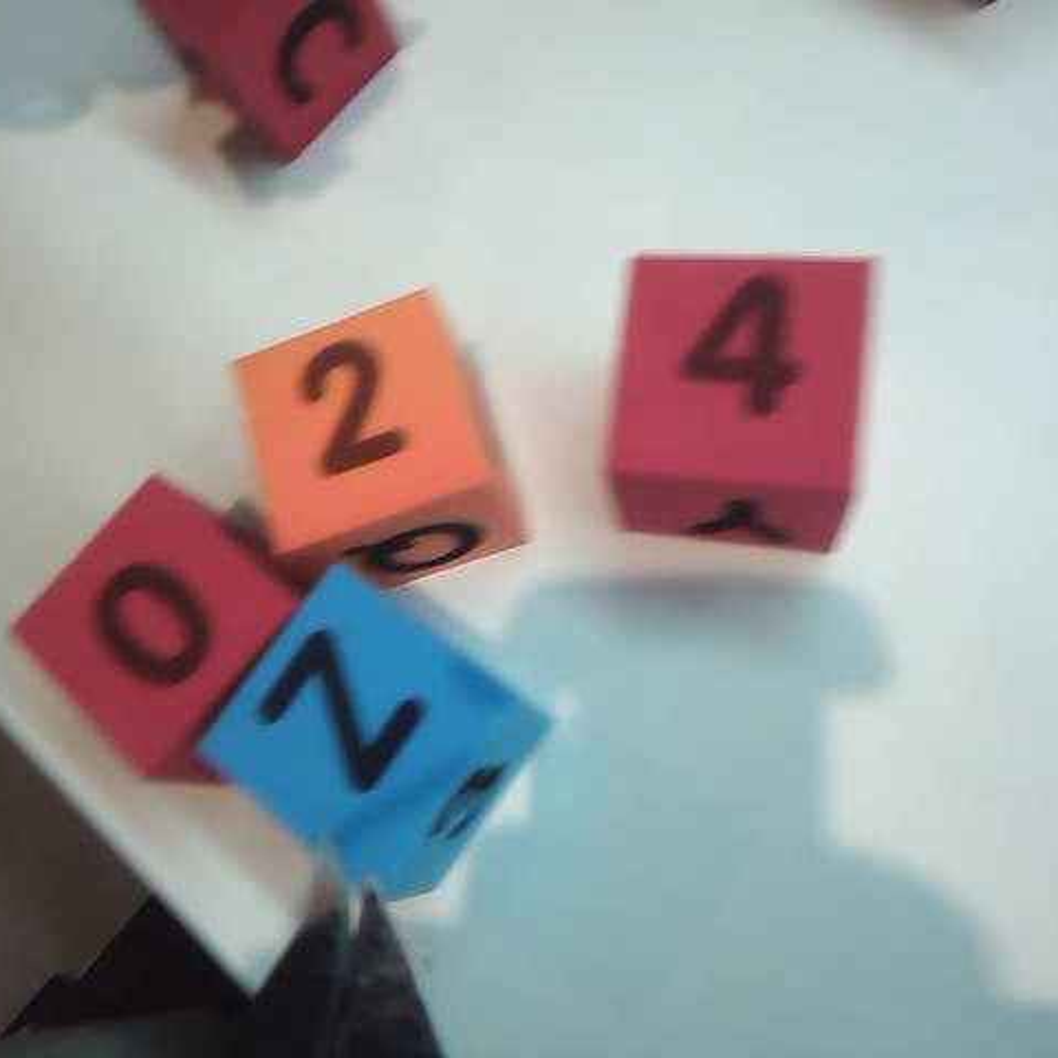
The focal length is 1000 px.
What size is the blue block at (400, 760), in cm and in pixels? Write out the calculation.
Physical size ≈ 6.3 cm
Edges: (260, 656), (481, 821)
Size in pixels = sqrt((481 - 260)^2 + (821 - 656)^2) = 276 px
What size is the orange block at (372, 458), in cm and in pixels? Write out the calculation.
Physical size ≈ 6.5 cm
Edges: (328, 326), (412, 577)
Size in pixels = sqrt((412 - 328)^2 + (577 - 326)^2) = 265 px
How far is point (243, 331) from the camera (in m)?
0.299
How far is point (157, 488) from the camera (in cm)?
23.4
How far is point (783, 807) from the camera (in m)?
0.226
